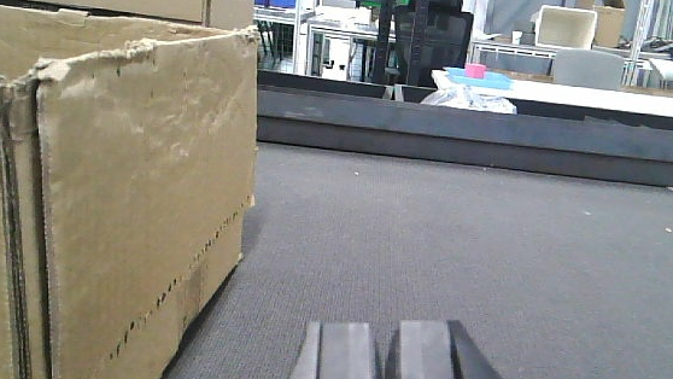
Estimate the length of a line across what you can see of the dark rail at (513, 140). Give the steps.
True size ≈ 8.0 cm
Edge pixels: (510, 167), (516, 115)
Size in pixels = √((516 - 510)² + (167 - 115)²) = 52 px
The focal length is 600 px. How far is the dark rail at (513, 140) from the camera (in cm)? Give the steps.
Distance = focal length · true size / size in pixels = 600 · 8.0 / 52 = 92.3 cm
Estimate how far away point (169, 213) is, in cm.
31.5
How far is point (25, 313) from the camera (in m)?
0.205
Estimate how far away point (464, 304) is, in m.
0.489
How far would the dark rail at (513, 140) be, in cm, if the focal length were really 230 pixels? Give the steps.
Distance = focal length · true size / size in pixels = 230 · 8.0 / 52 = 35.4 cm
